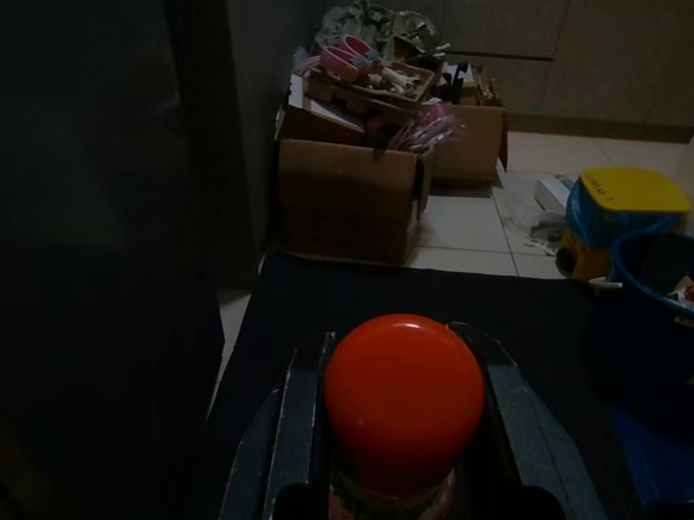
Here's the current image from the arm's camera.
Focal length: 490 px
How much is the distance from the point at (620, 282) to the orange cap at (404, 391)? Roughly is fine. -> Measured in 3D, the distance from the point at (620, 282) to the orange cap at (404, 391) is 96 cm.
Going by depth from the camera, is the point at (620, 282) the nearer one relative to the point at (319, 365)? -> No.
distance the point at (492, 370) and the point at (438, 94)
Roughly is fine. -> The straight-line distance between the point at (492, 370) and the point at (438, 94) is 141 cm.
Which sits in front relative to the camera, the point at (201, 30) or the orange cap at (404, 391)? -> Checking the point at (201, 30) against the orange cap at (404, 391), the one with less depth is the orange cap at (404, 391).
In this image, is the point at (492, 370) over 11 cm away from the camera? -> No.
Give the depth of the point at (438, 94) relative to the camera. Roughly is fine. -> The distance from the camera to the point at (438, 94) is 138 cm.
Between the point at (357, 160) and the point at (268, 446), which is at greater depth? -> Comparing the point at (357, 160) with the point at (268, 446), the object at greater depth is the point at (357, 160).
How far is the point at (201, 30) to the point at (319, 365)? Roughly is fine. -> The straight-line distance between the point at (201, 30) and the point at (319, 365) is 90 cm.
